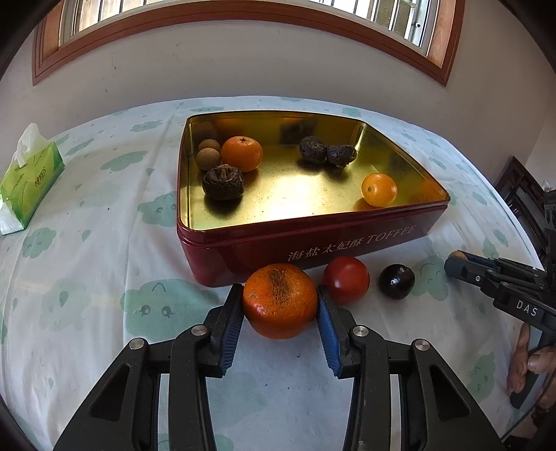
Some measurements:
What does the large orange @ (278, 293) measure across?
~38mm
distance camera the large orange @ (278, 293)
~102mm
